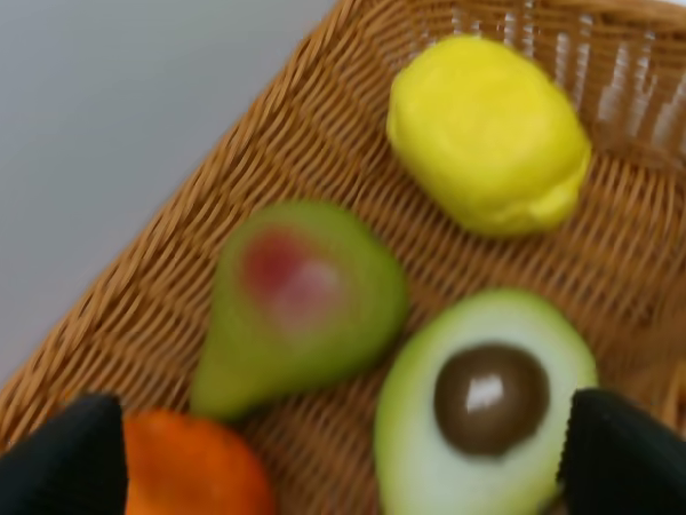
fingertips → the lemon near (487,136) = 128 millimeters
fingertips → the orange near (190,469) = 105 millimeters
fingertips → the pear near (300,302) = 87 millimeters
